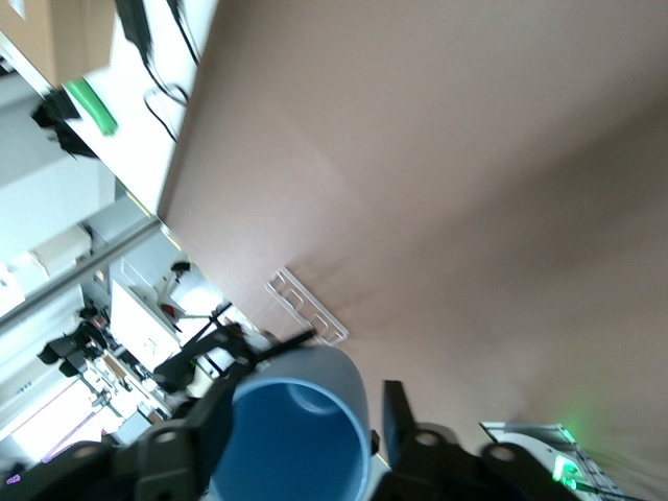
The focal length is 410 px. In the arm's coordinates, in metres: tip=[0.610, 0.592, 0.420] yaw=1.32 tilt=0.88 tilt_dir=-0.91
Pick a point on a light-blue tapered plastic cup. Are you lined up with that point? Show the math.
Light-blue tapered plastic cup: at (297, 446)
Spot straight below the gripper: (562, 76)
Error right in the image ≈ -0.038 m
Error up in the image ≈ -0.158 m
Image right, in the arm's axes = (cos(yaw), sin(yaw)) = (cos(1.32), sin(1.32)) = (0.248, 0.969)
Image up, in the arm's axes = (-sin(yaw), cos(yaw)) = (-0.969, 0.248)
Move = error right × image right + error up × image up = -0.038 × (0.248, 0.969) + (-0.158) × (-0.969, 0.248) = (0.144, -0.076) m
Target = tip + move = (0.610, 0.592) + (0.144, -0.076) = (0.754, 0.516) m
Length of the move = √(0.144² + (-0.076)²) = 0.163 m
Lined up (within 0.02 m)? 0.163 ≥ 0.02, so no
